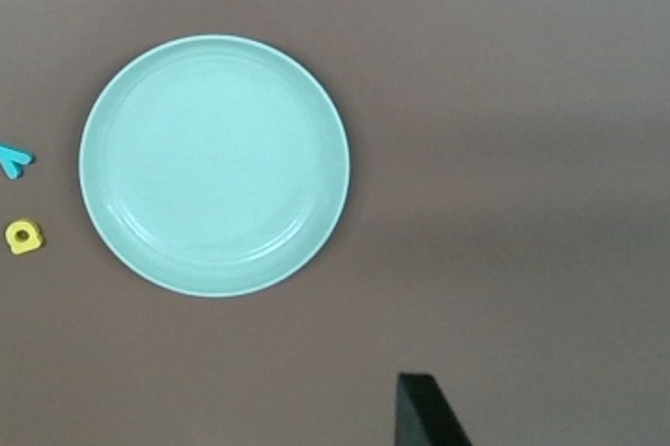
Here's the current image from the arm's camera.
Query: What's the approach-axis offset to the plate at <215, 150> from the fingertips?
Result: Looks like 38.8 centimetres.
